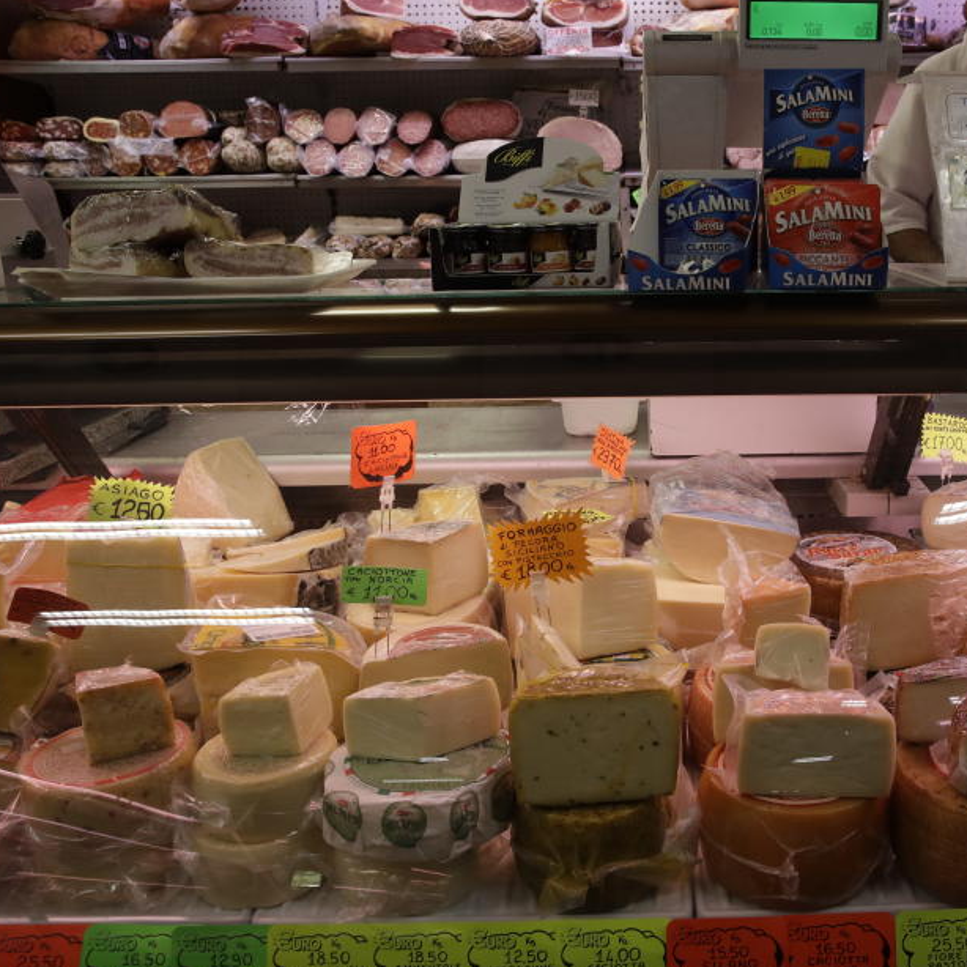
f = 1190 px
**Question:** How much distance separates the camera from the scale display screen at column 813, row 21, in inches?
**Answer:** 61.7 inches

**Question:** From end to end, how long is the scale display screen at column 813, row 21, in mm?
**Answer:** 178 millimeters

